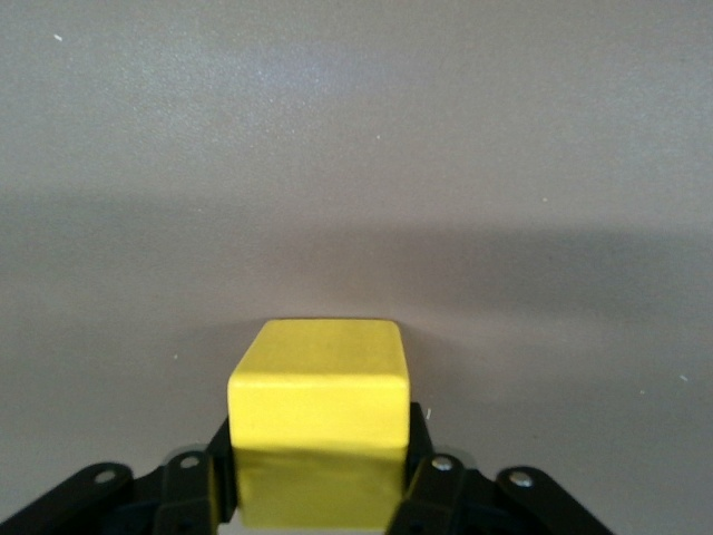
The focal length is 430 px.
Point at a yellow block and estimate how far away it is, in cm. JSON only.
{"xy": [318, 389], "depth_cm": 11.8}
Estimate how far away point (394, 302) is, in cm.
16.1
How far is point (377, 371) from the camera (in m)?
0.123
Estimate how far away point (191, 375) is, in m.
0.172
